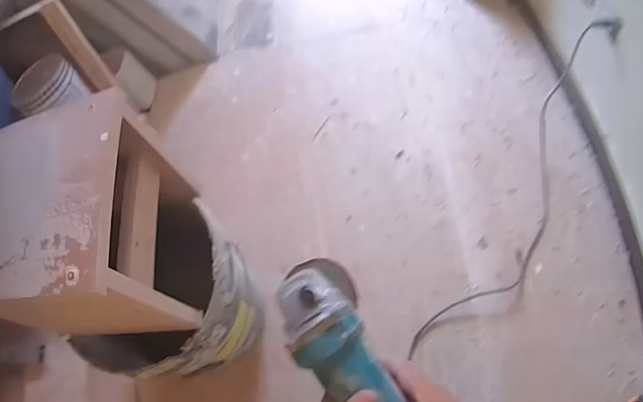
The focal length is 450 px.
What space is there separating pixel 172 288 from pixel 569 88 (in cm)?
93.7

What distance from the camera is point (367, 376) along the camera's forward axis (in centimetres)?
35.6

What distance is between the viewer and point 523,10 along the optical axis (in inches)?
44.36

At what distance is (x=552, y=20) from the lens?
3.088 feet

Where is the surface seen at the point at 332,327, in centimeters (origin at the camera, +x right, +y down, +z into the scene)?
(1.0, 10.6, 36.4)

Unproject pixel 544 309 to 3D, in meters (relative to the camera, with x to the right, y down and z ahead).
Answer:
(0.459, 0.213, 0.804)

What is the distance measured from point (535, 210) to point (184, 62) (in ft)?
3.243

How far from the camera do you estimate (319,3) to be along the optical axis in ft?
4.164

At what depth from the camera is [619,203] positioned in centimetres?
83.6

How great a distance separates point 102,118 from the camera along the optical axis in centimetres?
41.8

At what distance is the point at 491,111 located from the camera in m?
1.004

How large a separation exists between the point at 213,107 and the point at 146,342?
630 millimetres

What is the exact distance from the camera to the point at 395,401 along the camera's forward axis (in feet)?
1.155

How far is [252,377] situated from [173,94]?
0.815 metres

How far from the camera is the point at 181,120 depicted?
1.134 metres

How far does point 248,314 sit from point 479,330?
1.492ft

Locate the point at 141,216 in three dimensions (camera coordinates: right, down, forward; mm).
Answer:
(-211, 17, 494)
